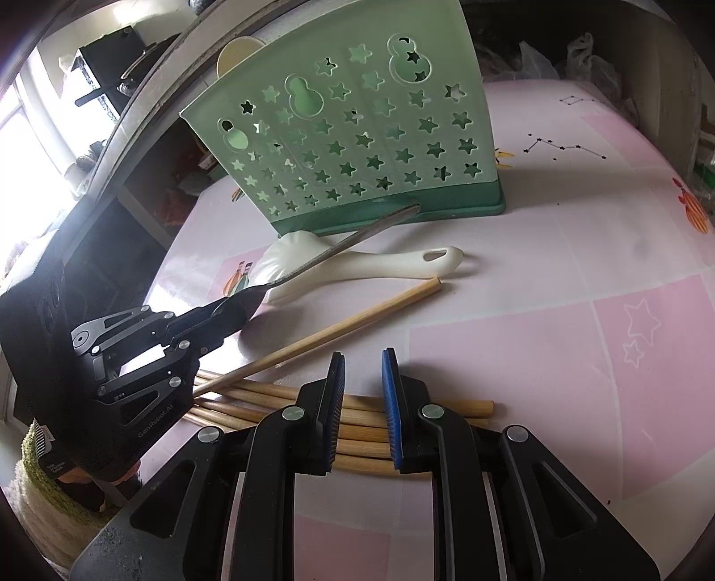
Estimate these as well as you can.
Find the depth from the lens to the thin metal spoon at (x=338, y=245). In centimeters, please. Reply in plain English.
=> Seen from the camera, the thin metal spoon at (x=338, y=245) lies at a depth of 17.0 cm.
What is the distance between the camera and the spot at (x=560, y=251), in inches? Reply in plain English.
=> From the lens, the spot at (x=560, y=251) is about 4.9 in away.
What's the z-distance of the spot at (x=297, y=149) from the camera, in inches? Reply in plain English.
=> The z-distance from the camera to the spot at (x=297, y=149) is 5.9 in.
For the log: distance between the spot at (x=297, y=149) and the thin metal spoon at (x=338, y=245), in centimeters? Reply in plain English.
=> The distance separating the spot at (x=297, y=149) and the thin metal spoon at (x=338, y=245) is roughly 6.7 cm.
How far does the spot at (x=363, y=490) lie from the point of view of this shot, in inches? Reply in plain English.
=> Along the camera's viewing axis, the spot at (x=363, y=490) is 3.9 in out.
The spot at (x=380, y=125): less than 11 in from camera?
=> yep
